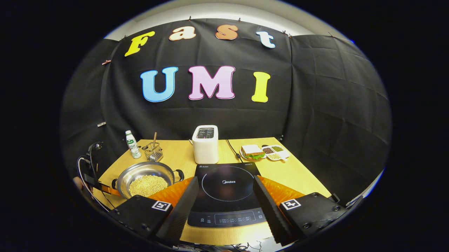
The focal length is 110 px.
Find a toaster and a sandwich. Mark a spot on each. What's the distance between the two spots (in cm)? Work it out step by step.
Toaster: at (205, 137), depth ~ 53.4 cm
Sandwich: at (253, 153), depth ~ 58.4 cm
Offset across the image ~ 27.1 cm
Depth offset = 58.4 - 53.4 = 5.0 cm
Distance = sqrt(offset across the image**2 + depth offset**2) = sqrt(27.1**2 + 5.0**2) = 27.6 cm
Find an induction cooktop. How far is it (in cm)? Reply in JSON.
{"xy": [226, 207], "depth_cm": 27.6}
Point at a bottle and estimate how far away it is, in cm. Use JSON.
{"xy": [131, 142], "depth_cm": 50.7}
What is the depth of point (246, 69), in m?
0.808
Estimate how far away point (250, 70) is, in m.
0.819
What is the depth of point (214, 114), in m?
0.928
